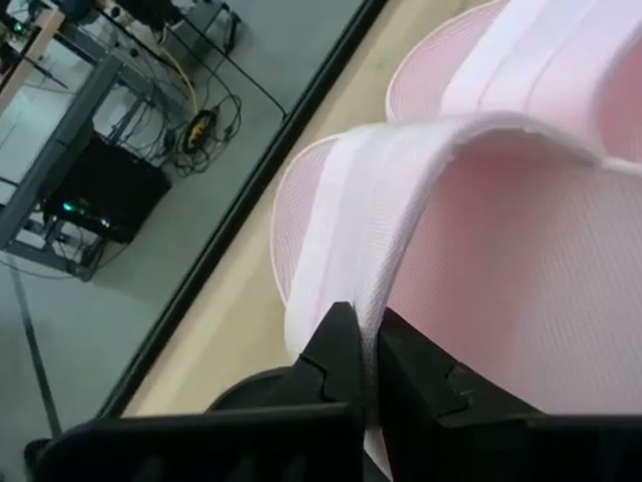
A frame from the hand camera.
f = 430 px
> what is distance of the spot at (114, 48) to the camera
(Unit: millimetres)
Estimated at 2425 millimetres.
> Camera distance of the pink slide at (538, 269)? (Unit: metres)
Depth: 0.147 metres.
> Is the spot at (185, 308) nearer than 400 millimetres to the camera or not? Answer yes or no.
No
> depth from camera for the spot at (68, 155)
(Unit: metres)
I'd say 2.185 metres.
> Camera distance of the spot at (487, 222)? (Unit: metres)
I'd estimate 0.148 metres.
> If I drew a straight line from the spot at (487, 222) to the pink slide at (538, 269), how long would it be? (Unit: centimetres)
The distance is about 2.4 centimetres.
